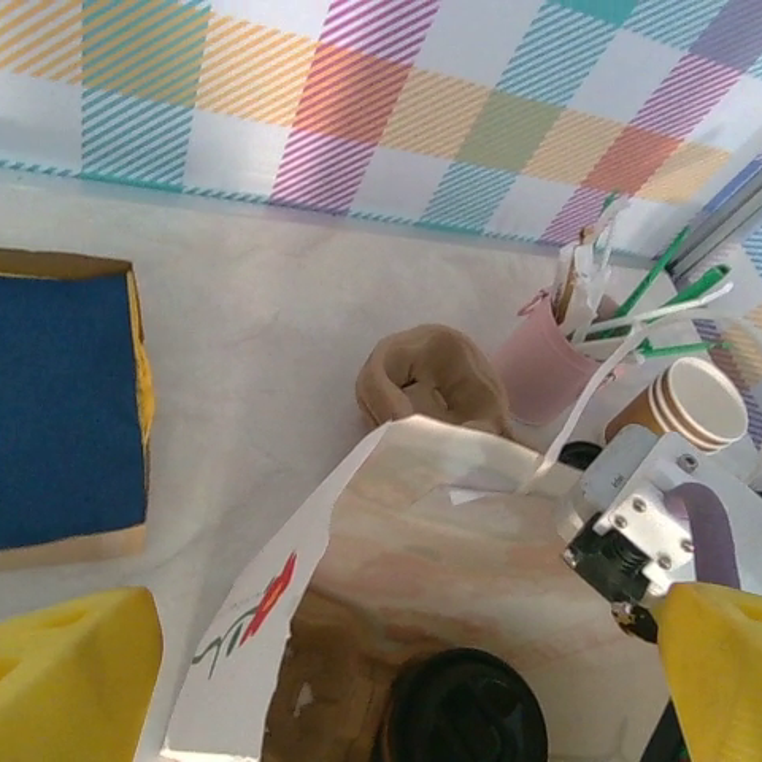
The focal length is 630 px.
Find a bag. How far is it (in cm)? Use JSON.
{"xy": [427, 540], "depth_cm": 31.4}
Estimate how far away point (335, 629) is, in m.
0.403
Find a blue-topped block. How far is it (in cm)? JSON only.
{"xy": [15, 413], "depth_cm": 39.3}
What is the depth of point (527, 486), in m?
0.240
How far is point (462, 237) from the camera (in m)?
0.748
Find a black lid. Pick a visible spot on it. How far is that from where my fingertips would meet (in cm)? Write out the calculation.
Where the fingertips would meet: pixel (407, 618), depth ≈ 9.3 cm
Black lid: pixel (467, 715), depth ≈ 32.8 cm
Forward = object depth - fingertip depth = 32.8 - 9.3 = 23.5 cm
Right of the fingertips ≈ 3.4 cm
Down from the fingertips ≈ 14.1 cm
Total distance = sqrt(forward^2 + right^2 + down^2) = sqrt(23.5^2 + 3.4^2 + 14.1^2) = 27.6 cm
